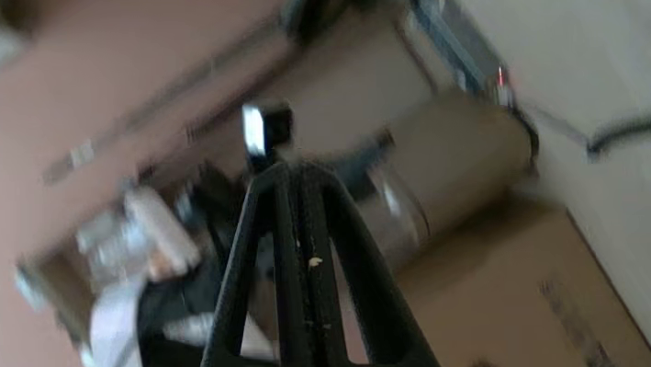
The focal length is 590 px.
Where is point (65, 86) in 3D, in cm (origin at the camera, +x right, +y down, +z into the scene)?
(-64.0, -24.1, 139.0)

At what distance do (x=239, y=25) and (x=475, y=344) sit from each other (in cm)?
94.2

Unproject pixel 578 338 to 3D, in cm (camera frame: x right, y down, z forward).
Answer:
(58.7, 36.4, 146.2)

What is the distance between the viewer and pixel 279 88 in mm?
1427

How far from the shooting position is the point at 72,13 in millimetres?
1371

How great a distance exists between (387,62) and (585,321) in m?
0.76

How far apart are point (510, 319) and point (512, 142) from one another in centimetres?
41.6

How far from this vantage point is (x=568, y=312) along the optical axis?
4.745 ft

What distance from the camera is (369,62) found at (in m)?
1.44

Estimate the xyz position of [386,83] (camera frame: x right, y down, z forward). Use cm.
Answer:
(13.8, -23.8, 145.5)

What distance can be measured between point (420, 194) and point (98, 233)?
0.75 metres

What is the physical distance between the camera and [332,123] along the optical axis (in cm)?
145.2

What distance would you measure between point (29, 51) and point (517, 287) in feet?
4.21

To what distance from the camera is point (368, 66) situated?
144.4 centimetres

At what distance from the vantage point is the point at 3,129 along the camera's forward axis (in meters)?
1.37

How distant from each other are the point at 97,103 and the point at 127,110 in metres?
0.07

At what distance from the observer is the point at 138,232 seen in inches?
52.33

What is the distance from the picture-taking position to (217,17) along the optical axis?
1426 mm
